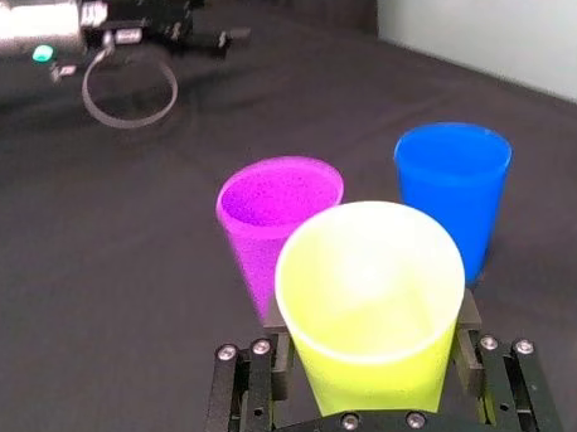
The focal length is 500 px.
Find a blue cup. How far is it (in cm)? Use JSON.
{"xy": [452, 165], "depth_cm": 31.7}
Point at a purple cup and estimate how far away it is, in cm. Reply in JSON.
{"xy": [274, 194], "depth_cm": 28.3}
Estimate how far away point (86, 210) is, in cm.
39.0
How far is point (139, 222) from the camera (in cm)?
37.5
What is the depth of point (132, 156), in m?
0.460
